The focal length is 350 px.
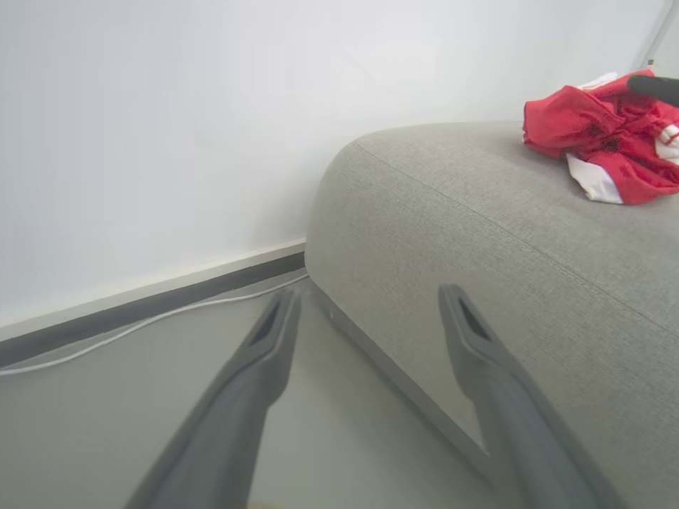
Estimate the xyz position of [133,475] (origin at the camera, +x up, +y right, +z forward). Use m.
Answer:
(-0.257, -0.239, 0.405)

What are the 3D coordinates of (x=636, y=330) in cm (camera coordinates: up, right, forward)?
(-5.9, 23.3, 24.0)

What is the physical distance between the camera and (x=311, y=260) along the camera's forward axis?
1.815ft

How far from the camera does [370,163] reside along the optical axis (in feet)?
1.446

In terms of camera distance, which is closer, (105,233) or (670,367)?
(670,367)

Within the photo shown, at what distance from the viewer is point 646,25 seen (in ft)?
3.703

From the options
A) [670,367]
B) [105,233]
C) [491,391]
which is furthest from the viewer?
[105,233]

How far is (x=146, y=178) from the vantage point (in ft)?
1.626

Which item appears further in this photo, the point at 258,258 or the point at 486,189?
the point at 258,258

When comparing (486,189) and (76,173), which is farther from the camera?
(76,173)

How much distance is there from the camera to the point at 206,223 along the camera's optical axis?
1.957ft

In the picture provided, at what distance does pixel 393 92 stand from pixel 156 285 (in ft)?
1.785

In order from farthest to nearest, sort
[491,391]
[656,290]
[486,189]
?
[486,189]
[656,290]
[491,391]

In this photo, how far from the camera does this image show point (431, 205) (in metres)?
0.371

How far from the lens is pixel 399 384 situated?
1.562 feet

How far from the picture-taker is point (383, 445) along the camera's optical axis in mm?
476

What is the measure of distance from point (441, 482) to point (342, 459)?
0.139 metres

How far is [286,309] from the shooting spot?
0.099m

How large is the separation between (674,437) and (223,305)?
634 mm

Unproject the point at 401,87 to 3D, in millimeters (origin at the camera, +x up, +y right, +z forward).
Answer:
(321, 120, 662)

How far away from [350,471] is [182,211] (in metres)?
0.449

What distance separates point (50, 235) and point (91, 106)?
177mm

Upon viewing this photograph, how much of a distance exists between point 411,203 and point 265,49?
0.301 metres
